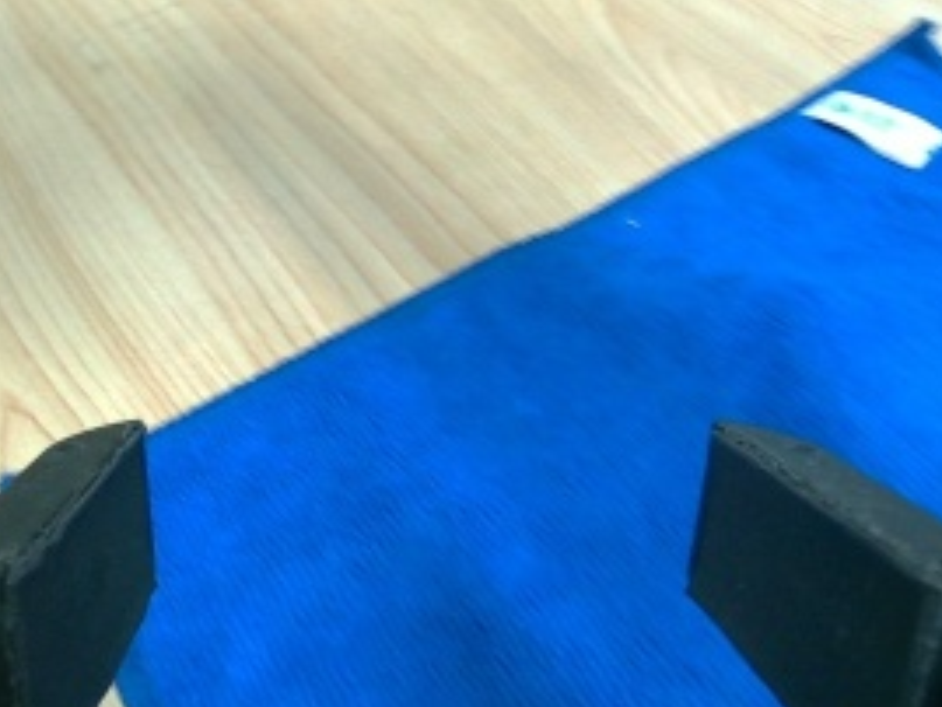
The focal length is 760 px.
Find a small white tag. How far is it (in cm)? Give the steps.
Pixel: (898, 134)
Opposite edges: (825, 98), (934, 153)
Span in the image = sqrt((934 - 825)^2 + (153 - 98)^2) = 122 px
Physical span: about 3.5 cm
Depth = focal length * physical span / span in the image = 760 * 3.5 / 122 = 21.8 cm
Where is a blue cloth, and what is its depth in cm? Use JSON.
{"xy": [428, 663], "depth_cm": 14.6}
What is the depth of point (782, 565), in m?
0.08
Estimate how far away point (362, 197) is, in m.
0.22
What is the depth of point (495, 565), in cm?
15.6
